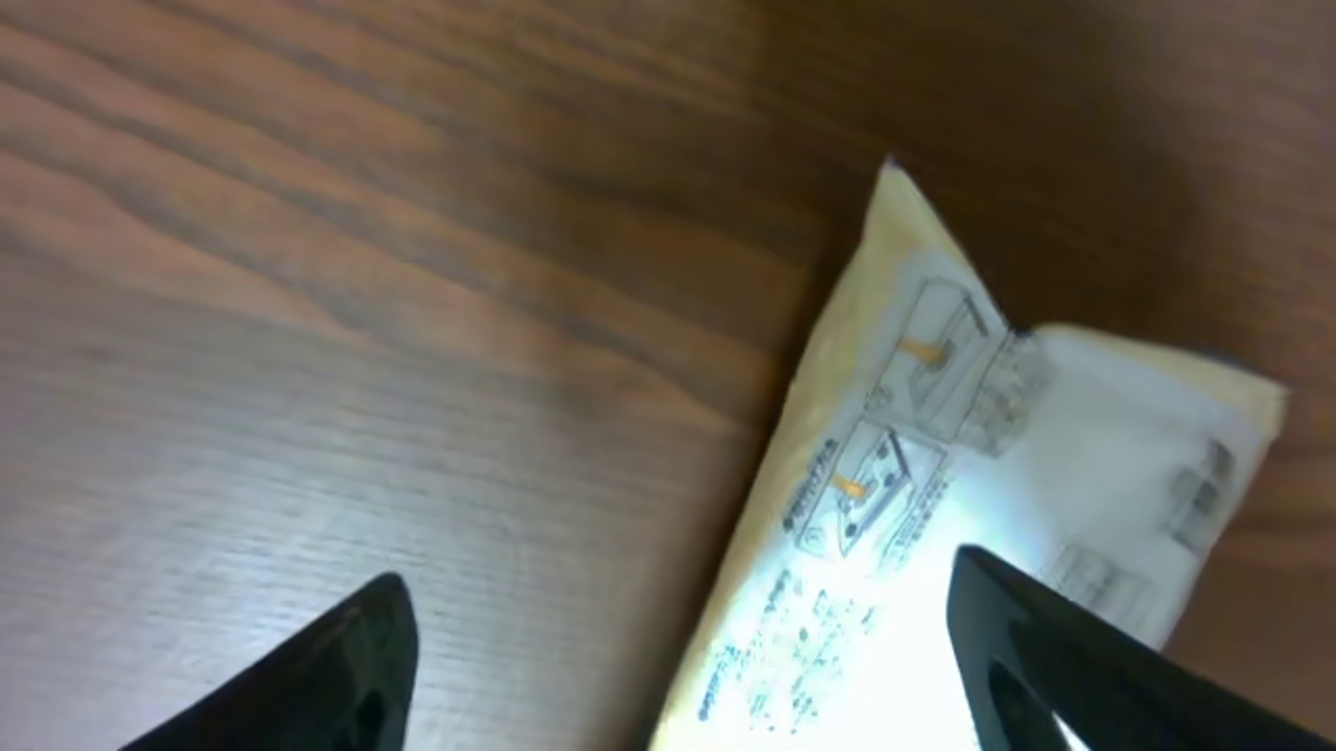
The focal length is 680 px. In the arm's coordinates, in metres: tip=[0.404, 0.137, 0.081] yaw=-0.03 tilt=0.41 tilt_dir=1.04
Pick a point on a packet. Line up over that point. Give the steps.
Packet: pixel (982, 437)
Spot straight below the gripper: (595, 482)
Offset right in the image ≈ 0.097 m
Offset up in the image ≈ 0.014 m
Image right, in the arm's axes = (cos(yaw), sin(yaw)) = (cos(-0.03), sin(-0.03)) = (1.000, -0.030)
Image up, in the arm's axes = (-sin(yaw), cos(yaw)) = (0.030, 1.000)
Move = offset right · image right + offset up · image up = 0.097 · (1.000, -0.030) + 0.014 · (0.030, 1.000) = (0.097, 0.011) m
New position = tip + move = (0.404, 0.137) + (0.097, 0.011) = (0.501, 0.148) m
Distance to move = √(0.097² + 0.011²) = 0.098 m
Lined up before the move (within 0.02 m)? 0.098 ≥ 0.02, so no
